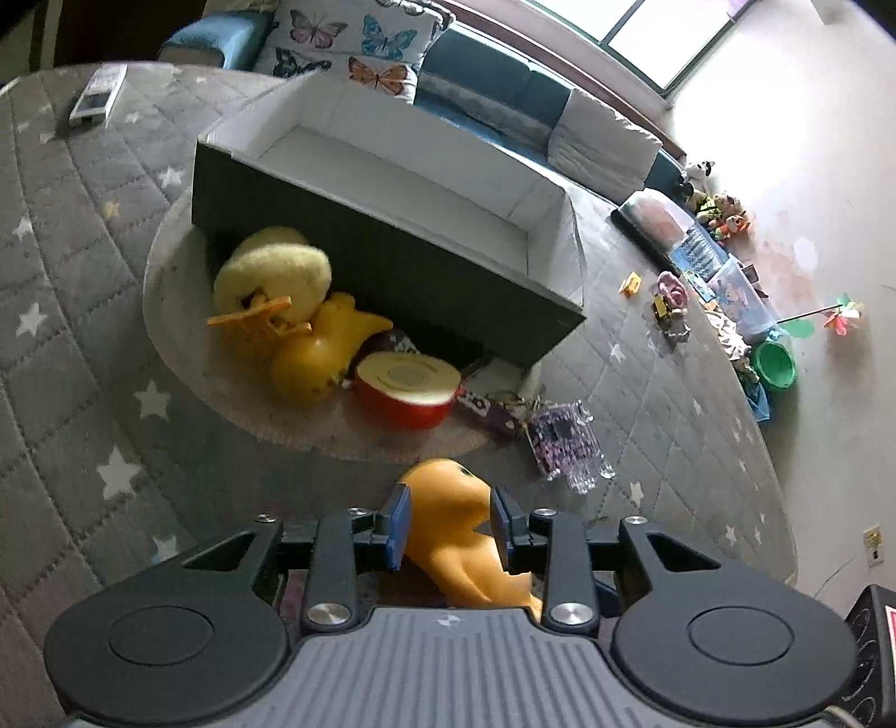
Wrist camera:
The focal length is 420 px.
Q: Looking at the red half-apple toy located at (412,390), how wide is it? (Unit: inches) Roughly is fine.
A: 2 inches.
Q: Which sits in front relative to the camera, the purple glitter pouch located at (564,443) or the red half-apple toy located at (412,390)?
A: The red half-apple toy.
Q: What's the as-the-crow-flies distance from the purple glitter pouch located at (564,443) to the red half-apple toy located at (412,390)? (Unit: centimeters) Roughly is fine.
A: 11 centimeters.
